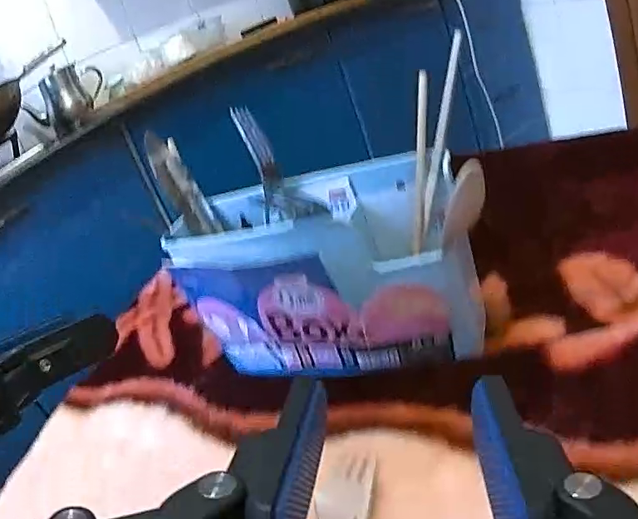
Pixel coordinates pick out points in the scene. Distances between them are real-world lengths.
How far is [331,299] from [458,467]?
0.112m

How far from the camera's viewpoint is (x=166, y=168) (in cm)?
34.9

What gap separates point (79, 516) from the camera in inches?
2.85

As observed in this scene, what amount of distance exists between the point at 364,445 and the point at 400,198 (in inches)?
5.90

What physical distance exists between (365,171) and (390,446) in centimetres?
16.4

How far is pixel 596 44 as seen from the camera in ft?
4.096

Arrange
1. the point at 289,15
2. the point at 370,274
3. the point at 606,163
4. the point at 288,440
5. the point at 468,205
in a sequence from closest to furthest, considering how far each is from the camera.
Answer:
the point at 288,440 < the point at 468,205 < the point at 370,274 < the point at 606,163 < the point at 289,15

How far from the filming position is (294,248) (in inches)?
10.52

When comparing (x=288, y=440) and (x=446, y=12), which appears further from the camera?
(x=446, y=12)

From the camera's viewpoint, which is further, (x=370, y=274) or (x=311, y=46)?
(x=311, y=46)

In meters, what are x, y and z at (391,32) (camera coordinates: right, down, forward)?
(0.154, -0.522, 1.081)

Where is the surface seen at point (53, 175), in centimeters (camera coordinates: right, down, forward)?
(-42.8, -13.1, 72.8)

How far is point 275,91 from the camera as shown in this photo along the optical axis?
0.940 meters

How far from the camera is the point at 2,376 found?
141mm

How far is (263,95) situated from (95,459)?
29.28 inches

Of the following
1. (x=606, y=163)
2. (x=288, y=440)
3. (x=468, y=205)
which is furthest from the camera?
(x=606, y=163)

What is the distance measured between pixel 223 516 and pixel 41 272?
797mm

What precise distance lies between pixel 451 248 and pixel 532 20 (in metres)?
1.448

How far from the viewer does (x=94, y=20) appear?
1134 millimetres

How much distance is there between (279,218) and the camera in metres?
0.341

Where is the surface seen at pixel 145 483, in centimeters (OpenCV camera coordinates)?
(-12.0, 14.7, 30.4)

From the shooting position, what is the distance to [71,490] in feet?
1.060

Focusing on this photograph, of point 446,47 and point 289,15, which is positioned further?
point 289,15
